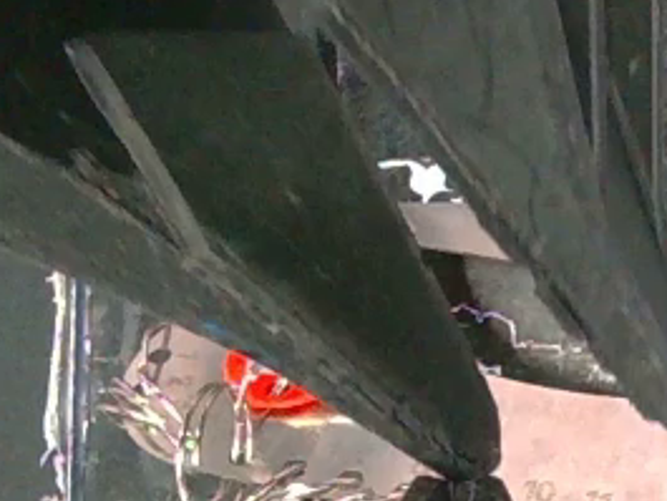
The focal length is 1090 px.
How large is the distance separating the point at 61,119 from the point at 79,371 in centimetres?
18.6

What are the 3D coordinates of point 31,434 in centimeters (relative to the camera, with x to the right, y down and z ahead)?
(-7.4, 4.7, 28.5)

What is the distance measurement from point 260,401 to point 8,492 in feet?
0.412

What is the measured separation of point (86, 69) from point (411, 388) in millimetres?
53

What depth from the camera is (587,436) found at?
0.171m

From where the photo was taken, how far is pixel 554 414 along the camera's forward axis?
0.175m

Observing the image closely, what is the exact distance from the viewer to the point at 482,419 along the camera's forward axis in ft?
0.483

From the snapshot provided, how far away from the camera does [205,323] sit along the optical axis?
0.391 feet

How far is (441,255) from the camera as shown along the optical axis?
0.767 feet

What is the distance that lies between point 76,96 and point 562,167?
45mm

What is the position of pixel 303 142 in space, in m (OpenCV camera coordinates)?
(-0.003, -0.013, 0.135)

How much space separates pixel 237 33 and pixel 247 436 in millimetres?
81

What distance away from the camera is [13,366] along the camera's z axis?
0.291m

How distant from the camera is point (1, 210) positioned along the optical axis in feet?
0.353

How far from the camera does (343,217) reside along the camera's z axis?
0.136 meters

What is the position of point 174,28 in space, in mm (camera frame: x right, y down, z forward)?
(-16, -23, 122)

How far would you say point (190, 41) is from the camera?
124 mm
